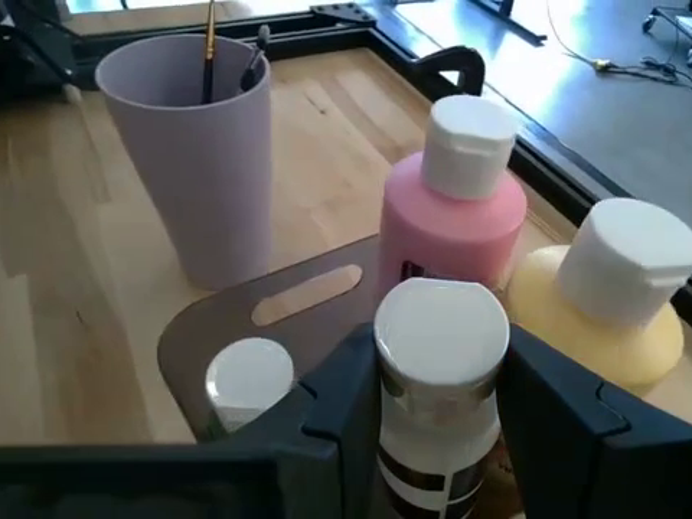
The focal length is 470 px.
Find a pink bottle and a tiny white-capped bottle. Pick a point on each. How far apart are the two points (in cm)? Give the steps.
Pink bottle: at (453, 214), depth ≈ 14.5 cm
Tiny white-capped bottle: at (247, 378), depth ≈ 14.2 cm
Difference across the image ≈ 8.1 cm
Depth difference = 14.5 - 14.2 = 0.3 cm
Distance = sqrt(difference across the image^2 + depth difference^2) = sqrt(8.1^2 + 0.3^2) = 8.1 cm
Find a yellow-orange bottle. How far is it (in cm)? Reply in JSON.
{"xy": [616, 300], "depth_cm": 10.3}
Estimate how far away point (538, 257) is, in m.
0.14
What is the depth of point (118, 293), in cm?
28.2
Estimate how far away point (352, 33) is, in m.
0.54
